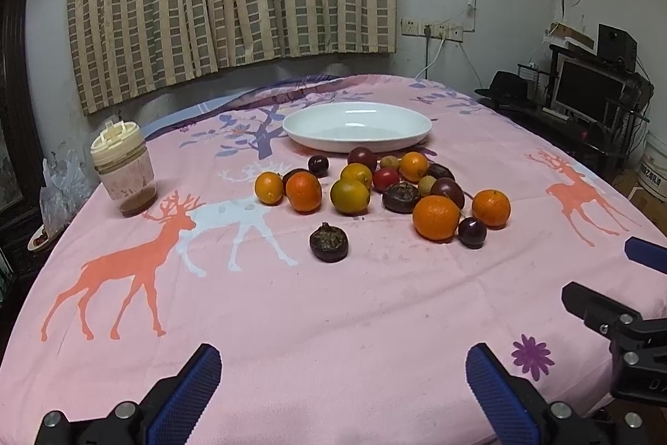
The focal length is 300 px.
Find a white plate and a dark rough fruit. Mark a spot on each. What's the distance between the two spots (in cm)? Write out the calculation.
White plate: at (337, 128), depth ≈ 51.6 cm
Dark rough fruit: at (329, 245), depth ≈ 25.6 cm
Offset across the image ≈ 23.3 cm
Depth offset = 51.6 - 25.6 = 26.0 cm
Straight-line distance = √(offset across the image² + depth offset²) = √(23.3² + 26.0²) = 34.9 cm
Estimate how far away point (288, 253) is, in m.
0.273
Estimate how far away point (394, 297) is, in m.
0.227
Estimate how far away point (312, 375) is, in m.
0.174
